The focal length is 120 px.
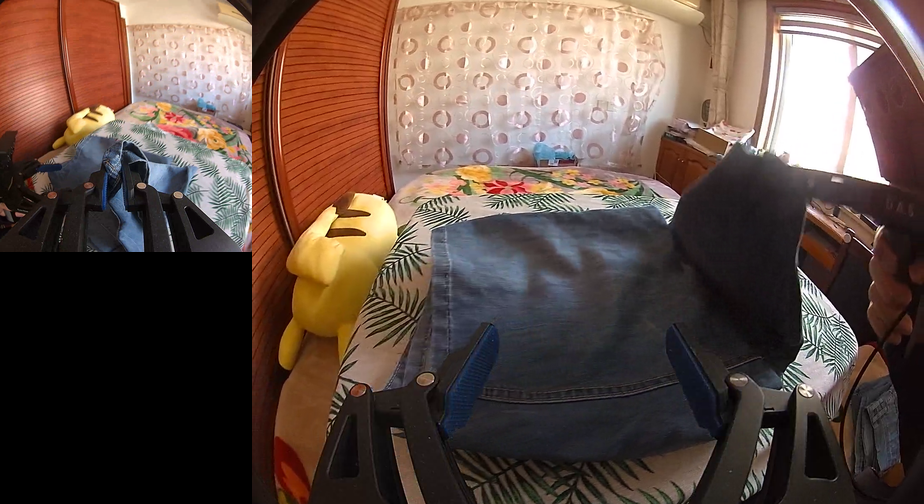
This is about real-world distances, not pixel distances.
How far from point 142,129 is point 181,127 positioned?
633 millimetres

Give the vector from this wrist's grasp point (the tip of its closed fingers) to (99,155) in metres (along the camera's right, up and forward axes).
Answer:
(-0.062, -0.038, 0.196)

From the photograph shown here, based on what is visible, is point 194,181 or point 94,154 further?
point 94,154

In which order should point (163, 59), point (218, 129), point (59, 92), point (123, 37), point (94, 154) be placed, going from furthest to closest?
point (163, 59), point (123, 37), point (218, 129), point (59, 92), point (94, 154)

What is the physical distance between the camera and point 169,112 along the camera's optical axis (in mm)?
1198

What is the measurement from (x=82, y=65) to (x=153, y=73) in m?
1.436

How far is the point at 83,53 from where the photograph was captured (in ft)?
2.541

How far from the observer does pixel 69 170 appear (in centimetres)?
27.8

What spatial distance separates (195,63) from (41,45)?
6.231 feet

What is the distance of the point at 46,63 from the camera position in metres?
0.581

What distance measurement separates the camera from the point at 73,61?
729mm

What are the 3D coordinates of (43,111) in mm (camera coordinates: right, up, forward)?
(-548, 106, 665)

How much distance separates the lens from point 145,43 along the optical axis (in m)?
1.691

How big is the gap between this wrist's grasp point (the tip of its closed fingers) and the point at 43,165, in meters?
0.184

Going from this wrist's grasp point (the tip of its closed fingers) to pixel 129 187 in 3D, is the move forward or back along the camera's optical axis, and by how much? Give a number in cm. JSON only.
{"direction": "back", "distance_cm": 4.9}

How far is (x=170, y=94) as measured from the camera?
1.897 metres

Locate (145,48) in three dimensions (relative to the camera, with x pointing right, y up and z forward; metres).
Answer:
(0.370, 1.337, 1.742)

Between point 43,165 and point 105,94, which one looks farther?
point 105,94

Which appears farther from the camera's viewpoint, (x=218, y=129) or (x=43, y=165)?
(x=218, y=129)

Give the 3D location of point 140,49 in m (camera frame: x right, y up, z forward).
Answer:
(0.289, 1.345, 1.797)

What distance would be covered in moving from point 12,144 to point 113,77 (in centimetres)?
114.8

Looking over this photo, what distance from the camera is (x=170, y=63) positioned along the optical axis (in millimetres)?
1662

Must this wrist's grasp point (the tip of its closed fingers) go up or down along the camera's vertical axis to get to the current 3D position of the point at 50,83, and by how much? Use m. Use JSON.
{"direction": "up", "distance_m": 0.345}

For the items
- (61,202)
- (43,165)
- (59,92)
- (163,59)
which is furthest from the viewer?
(163,59)

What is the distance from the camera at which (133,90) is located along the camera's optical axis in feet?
7.561

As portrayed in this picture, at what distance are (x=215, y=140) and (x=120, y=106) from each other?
102.1 centimetres

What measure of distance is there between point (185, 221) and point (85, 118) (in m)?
0.751
